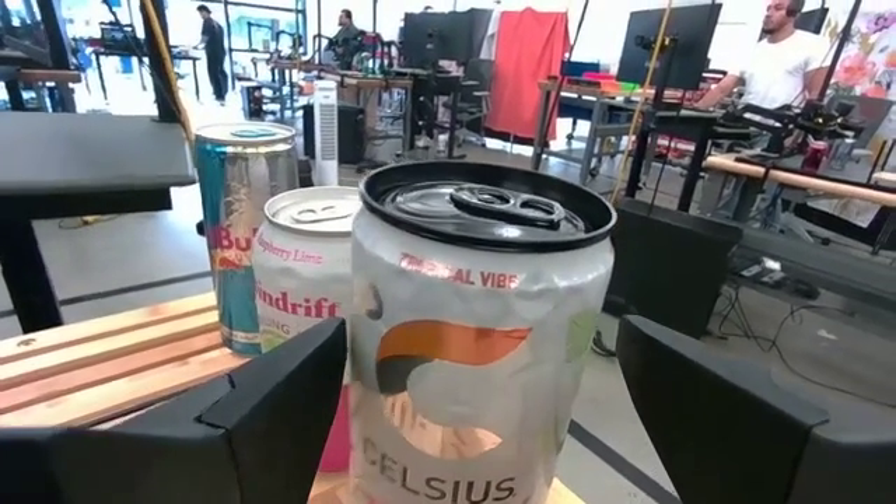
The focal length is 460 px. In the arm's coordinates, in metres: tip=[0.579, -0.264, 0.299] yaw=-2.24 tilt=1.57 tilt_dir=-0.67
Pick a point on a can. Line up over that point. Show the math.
Can: at (483, 249)
Spot straight below the gripper: (488, 330)
Gap right in the picture ≈ -0.005 m
Gap up in the picture ≈ -0.019 m (as if seen from straight overhead; perspective puts the point's pixel above the landing spot)
Picture right, in the arm's axes = (cos(yaw), sin(yaw)) = (cos(-2.24), sin(-2.24)) = (-0.620, -0.784)
Picture up, in the arm's axes = (-sin(yaw), cos(yaw)) = (0.784, -0.620)
Move = gap right × picture right + gap up × picture up = -0.005 × (-0.620, -0.784) + (-0.019) × (0.784, -0.620) = (-0.012, 0.016) m
Target = tip + move = (0.579, -0.264) + (-0.012, 0.016) = (0.567, -0.248) m
Length of the move = √((-0.012)² + 0.016²) = 0.02000 m
Lined up to begin with (within 0.02 m)? 0.02000 ≥ 0.02, so no
